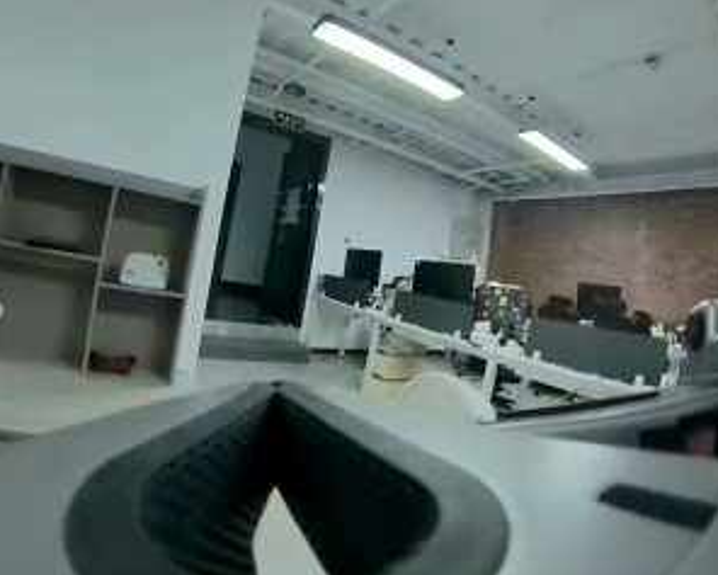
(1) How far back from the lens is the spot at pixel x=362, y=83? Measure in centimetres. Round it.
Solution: Roughly 292 centimetres
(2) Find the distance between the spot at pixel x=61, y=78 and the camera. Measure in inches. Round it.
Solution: Roughly 27 inches
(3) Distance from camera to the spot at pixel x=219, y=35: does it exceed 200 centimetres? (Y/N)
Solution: N
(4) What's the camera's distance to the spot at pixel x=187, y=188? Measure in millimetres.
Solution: Roughly 964 millimetres
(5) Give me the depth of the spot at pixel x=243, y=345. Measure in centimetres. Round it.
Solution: Roughly 354 centimetres
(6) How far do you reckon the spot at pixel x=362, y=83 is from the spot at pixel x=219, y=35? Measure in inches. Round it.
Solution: Roughly 89 inches
